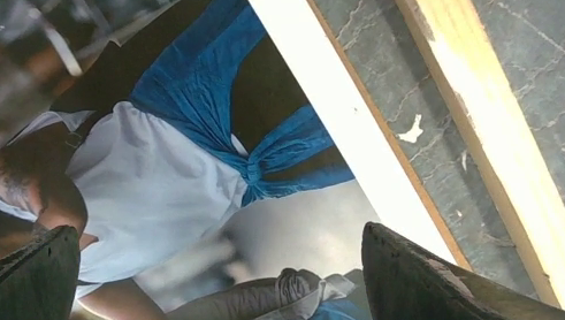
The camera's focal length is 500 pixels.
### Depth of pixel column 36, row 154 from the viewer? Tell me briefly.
Close to 175 mm.

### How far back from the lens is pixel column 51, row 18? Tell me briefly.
163 mm.

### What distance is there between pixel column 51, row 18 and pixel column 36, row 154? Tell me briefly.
Approximately 49 mm.

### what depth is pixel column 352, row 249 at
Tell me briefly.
Approximately 195 mm.

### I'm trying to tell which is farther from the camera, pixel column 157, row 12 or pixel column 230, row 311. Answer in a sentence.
Pixel column 230, row 311 lies farther out.

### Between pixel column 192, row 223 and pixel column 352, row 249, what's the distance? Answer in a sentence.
They're about 62 mm apart.

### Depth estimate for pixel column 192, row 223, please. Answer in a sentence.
It's about 187 mm away.

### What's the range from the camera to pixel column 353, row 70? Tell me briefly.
Around 177 mm.

